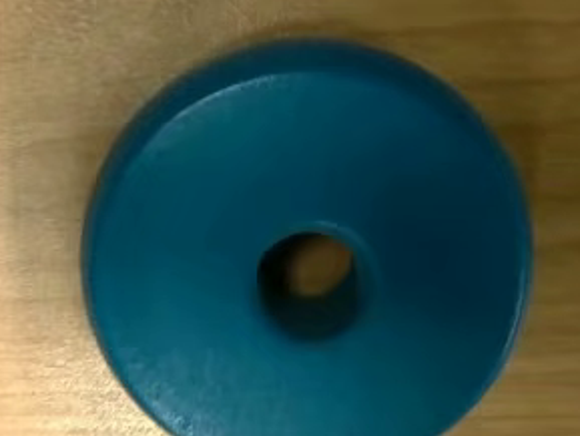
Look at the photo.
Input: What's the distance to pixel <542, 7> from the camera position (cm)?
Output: About 11.7 cm.
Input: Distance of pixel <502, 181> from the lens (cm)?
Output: 10.6 cm from the camera.
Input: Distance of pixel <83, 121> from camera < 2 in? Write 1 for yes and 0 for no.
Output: 0
